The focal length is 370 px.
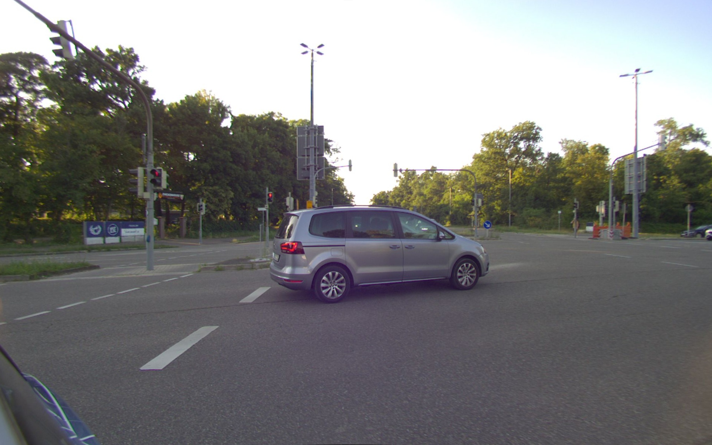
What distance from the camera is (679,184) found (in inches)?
2059

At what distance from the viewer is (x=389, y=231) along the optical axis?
28.6 feet

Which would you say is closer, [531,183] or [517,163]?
[531,183]

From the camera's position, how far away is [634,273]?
959cm

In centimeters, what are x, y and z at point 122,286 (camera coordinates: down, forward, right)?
(147, 849, -524)

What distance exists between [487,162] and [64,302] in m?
72.5

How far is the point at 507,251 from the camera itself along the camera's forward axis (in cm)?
1712

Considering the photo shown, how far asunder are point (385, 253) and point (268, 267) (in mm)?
2137

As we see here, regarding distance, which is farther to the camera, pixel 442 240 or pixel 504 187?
pixel 504 187

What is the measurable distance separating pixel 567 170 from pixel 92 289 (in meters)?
74.0

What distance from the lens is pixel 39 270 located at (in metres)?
10.0

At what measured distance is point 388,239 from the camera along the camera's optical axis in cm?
702

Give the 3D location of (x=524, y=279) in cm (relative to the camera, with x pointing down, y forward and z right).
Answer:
(135, 874, 411)

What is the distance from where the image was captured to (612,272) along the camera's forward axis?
9695 millimetres

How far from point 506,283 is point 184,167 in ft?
115

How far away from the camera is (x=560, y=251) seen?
1670 cm

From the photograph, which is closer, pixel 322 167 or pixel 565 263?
pixel 565 263

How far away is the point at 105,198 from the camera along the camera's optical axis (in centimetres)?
3431

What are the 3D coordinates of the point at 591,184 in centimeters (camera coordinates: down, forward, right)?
(-524, 5390, 3509)

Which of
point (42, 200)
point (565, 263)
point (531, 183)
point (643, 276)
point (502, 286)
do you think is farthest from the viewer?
point (531, 183)

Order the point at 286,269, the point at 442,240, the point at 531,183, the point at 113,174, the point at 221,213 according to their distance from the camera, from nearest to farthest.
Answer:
the point at 286,269, the point at 442,240, the point at 113,174, the point at 221,213, the point at 531,183

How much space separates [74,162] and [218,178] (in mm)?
12649

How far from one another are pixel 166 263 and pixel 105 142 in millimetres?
21455
